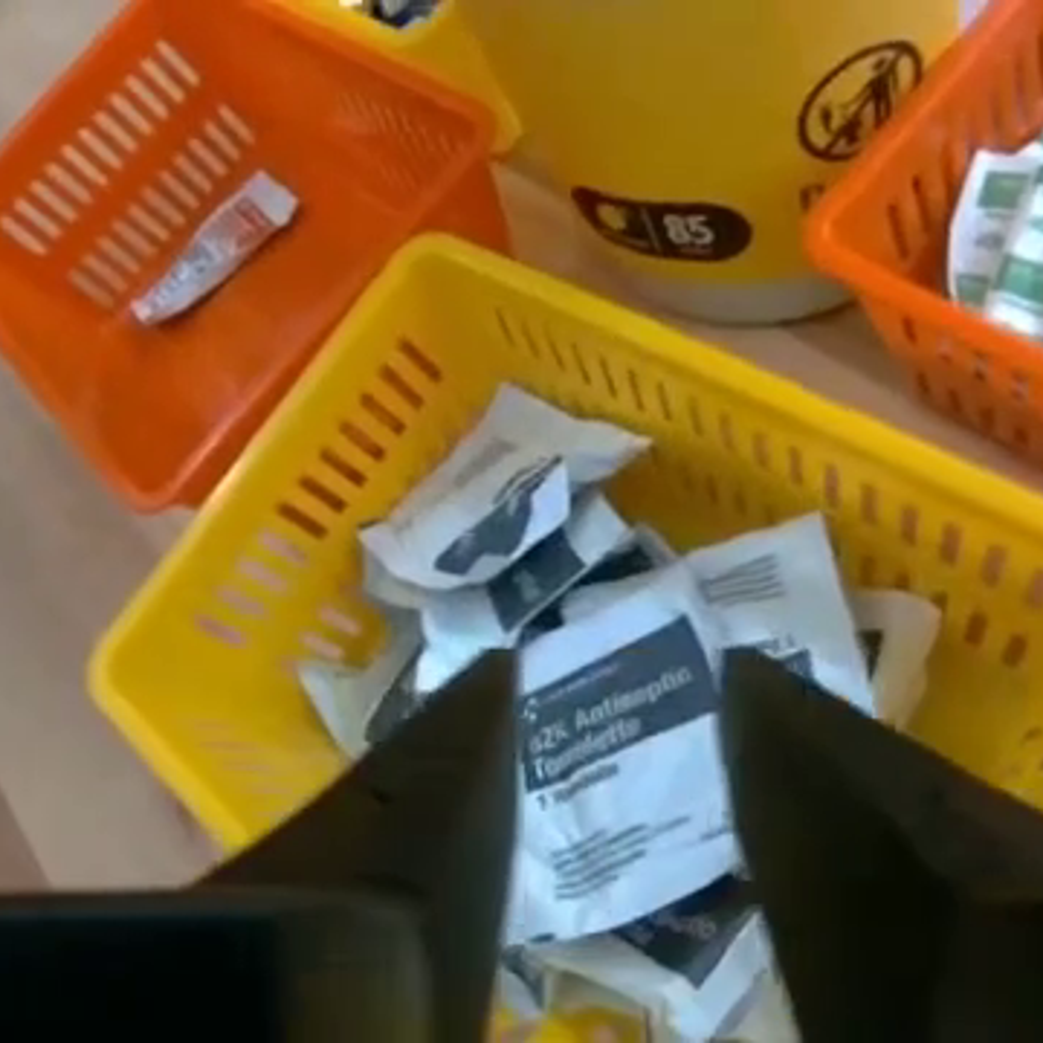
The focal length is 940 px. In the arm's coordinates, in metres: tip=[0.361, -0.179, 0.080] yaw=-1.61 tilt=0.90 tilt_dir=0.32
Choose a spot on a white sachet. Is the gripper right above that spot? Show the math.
White sachet: at (624, 801)
Where the gripper would land: (777, 805)
Offset right in the picture ≈ -0.016 m
Offset up in the picture ≈ -0.006 m
Picture right, in the arm's axes = (cos(yaw), sin(yaw)) = (cos(-1.61), sin(-1.61)) = (-0.039, -0.999)
Picture up, in the arm's axes = (-sin(yaw), cos(yaw)) = (0.999, -0.039)
Move = offset right × picture right + offset up × picture up = -0.016 × (-0.039, -0.999) + (-0.006) × (0.999, -0.039) = (-0.005, 0.016) m
Goal = tip + move = (0.361, -0.179) + (-0.005, 0.016) = (0.356, -0.163) m
Length of the move = √((-0.005)² + 0.016²) = 0.017 m
Lined up (within 0.02 m)? 0.017 < 0.02, so yes
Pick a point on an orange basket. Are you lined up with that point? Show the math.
Orange basket: at (218, 91)
Where the gripper would land: (777, 805)
Offset right in the picture ≈ -0.142 m
Offset up in the picture ≈ 0.222 m
Picture right, in the arm's axes = (cos(yaw), sin(yaw)) = (cos(-1.61), sin(-1.61)) = (-0.039, -0.999)
Picture up, in the arm's axes = (-sin(yaw), cos(yaw)) = (0.999, -0.039)
Move = offset right × picture right + offset up × picture up = -0.142 × (-0.039, -0.999) + 0.222 × (0.999, -0.039) = (0.227, 0.133) m
Goal = tip + move = (0.361, -0.179) + (0.227, 0.133) = (0.588, -0.046) m
Length of the move = √(0.227² + 0.133²) = 0.263 m
Lined up (within 0.02 m)? 0.263 ≥ 0.02, so no
